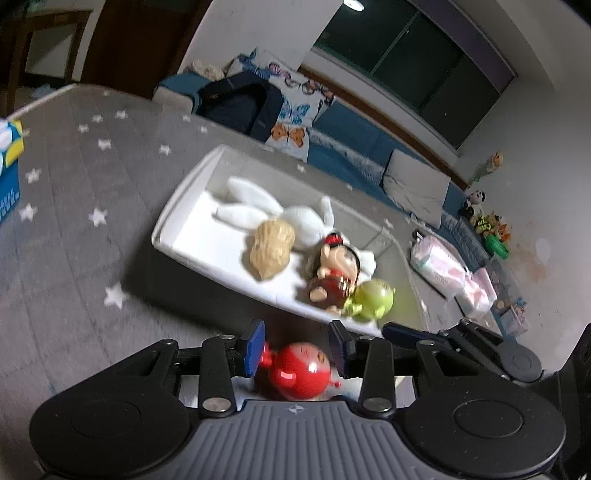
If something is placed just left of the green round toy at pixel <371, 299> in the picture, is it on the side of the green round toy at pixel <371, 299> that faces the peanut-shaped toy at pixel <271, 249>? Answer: Yes.
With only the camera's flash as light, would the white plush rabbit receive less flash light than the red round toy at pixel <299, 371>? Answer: Yes.
